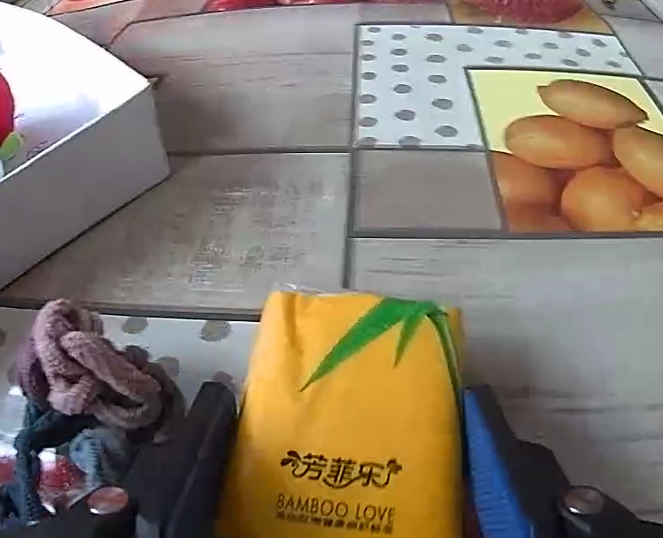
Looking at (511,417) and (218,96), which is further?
(218,96)

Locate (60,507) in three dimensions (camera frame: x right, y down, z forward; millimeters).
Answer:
(-72, 63, 122)

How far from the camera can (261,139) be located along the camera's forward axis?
0.738 feet

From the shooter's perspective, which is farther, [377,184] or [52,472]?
[377,184]

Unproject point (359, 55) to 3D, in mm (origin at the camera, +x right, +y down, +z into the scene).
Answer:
(14, -111, 270)

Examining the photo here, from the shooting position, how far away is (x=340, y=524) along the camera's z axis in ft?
0.30

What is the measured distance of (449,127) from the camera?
224 millimetres

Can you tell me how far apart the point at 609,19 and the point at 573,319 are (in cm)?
25.2

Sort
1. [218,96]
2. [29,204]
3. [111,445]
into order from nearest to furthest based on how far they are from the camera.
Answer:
[111,445], [29,204], [218,96]

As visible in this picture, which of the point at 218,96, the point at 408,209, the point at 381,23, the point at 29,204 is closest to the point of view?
the point at 29,204

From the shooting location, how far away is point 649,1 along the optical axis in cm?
32.3

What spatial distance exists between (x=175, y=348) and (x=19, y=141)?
0.14 metres

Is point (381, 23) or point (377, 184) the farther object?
point (381, 23)

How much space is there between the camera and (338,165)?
21.0cm

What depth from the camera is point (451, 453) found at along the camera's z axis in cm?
10.1

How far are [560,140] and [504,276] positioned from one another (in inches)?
3.32

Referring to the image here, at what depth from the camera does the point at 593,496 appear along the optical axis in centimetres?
7.5

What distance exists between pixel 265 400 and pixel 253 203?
10.4 cm

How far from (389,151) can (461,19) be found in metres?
0.14

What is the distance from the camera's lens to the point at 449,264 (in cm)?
17.4

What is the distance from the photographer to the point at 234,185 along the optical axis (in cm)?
20.5

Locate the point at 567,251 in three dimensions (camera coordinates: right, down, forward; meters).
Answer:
(0.080, -0.006, 0.173)

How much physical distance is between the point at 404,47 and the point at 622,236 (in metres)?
0.16
